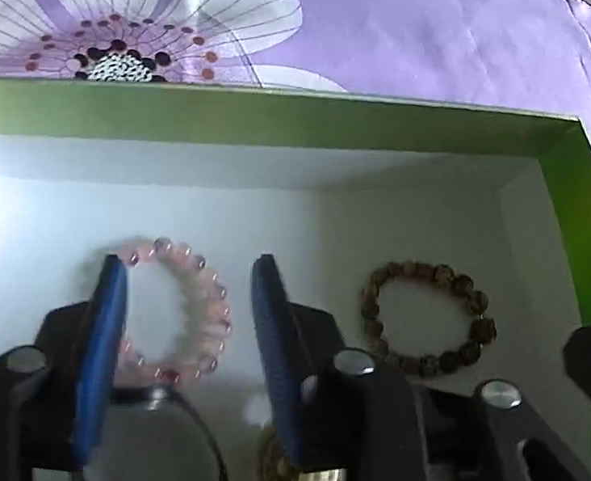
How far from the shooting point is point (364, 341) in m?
0.22

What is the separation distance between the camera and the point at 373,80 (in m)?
0.28

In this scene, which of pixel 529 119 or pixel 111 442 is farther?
pixel 529 119

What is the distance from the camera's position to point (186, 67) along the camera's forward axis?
235 mm

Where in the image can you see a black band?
[155,478]

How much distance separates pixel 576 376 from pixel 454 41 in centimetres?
25.4

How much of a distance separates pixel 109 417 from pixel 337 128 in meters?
0.14

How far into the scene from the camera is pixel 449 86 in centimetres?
29.4

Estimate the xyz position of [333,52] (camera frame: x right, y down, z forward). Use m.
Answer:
(0.025, -0.107, 0.275)

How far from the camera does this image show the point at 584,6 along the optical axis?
1.344 feet

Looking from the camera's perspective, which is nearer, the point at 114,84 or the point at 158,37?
the point at 114,84

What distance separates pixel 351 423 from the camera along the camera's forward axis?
78mm

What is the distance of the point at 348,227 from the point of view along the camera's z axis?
0.23 m

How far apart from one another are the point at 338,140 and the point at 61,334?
0.447ft

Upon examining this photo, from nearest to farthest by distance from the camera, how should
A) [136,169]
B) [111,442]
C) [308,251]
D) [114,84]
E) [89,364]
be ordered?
[89,364] → [114,84] → [111,442] → [136,169] → [308,251]

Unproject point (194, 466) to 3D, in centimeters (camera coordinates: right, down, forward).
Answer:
(-3.4, 8.9, 17.7)

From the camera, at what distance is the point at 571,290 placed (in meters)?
0.22

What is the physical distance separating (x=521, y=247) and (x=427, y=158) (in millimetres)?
85

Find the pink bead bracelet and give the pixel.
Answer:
[215, 301]
